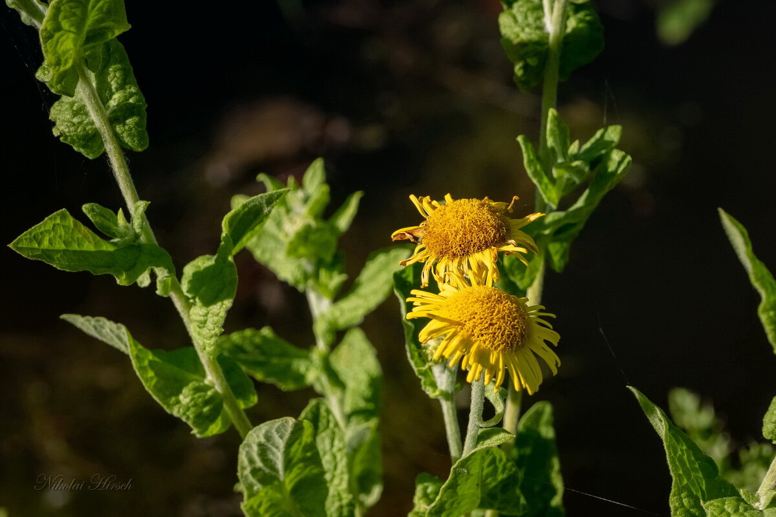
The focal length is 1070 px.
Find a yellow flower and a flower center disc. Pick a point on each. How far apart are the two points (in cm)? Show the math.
Yellow flower: pixel (464, 236), depth ≈ 16.1 cm
Flower center disc: pixel (464, 229), depth ≈ 16.1 cm
Offset in the image plane ≈ 0.1 cm
Depth offset = 16.1 − 16.1 = 0.0 cm
Distance = √(offset in the image plane² + depth offset²) = √(0.1² + 0.0²) = 0.1 cm
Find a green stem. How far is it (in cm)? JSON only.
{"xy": [150, 239], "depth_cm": 16.5}
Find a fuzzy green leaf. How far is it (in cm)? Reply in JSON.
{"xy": [88, 249], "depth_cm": 15.7}
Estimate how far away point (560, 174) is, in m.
0.177
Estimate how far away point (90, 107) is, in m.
0.159
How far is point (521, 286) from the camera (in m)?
0.178
